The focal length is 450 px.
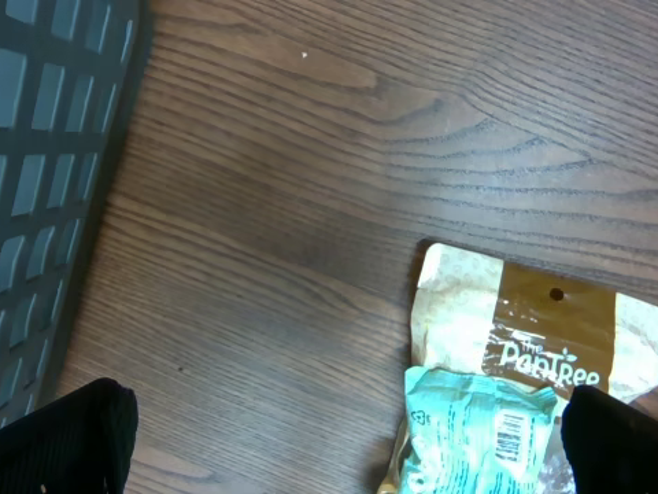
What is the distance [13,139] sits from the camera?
16.3 centimetres

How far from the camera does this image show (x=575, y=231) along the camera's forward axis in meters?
0.258

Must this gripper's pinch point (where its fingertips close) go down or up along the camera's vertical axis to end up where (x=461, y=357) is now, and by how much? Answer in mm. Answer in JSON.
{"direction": "down", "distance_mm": 27}

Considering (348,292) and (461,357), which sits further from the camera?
(348,292)

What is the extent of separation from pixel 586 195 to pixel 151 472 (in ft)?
1.116

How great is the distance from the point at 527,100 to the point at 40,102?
0.237 m

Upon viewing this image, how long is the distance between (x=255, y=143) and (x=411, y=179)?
96 millimetres

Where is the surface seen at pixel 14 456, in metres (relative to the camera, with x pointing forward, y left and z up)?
(0.067, 0.046, -0.031)

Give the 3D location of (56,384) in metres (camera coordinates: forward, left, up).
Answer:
(0.307, 0.185, -0.094)

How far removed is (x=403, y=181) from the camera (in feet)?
0.864

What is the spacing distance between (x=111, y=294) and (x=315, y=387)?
14.7 cm

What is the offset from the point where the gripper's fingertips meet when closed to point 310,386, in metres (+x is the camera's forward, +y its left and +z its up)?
(0.196, 0.014, -0.057)

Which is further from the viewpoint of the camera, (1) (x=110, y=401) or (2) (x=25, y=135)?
(2) (x=25, y=135)

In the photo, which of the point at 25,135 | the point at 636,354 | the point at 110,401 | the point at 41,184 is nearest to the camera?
the point at 110,401

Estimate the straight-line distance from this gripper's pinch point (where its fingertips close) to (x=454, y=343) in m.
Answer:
0.166

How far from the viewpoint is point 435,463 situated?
0.255 metres

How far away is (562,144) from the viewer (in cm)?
25.1

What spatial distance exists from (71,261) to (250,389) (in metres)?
0.133

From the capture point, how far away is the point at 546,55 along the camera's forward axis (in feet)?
0.801

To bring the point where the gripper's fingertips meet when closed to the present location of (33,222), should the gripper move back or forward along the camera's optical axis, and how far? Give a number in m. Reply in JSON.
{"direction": "forward", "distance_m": 0.101}

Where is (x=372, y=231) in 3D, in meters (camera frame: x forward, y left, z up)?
(0.270, -0.027, 0.010)

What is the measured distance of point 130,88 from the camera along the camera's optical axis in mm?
268

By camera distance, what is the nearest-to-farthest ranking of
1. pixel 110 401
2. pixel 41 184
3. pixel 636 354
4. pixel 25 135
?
pixel 110 401, pixel 25 135, pixel 41 184, pixel 636 354

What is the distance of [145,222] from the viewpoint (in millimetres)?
283

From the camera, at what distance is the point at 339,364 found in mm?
287

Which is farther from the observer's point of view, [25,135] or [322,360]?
[322,360]

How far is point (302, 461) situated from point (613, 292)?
22.4 centimetres
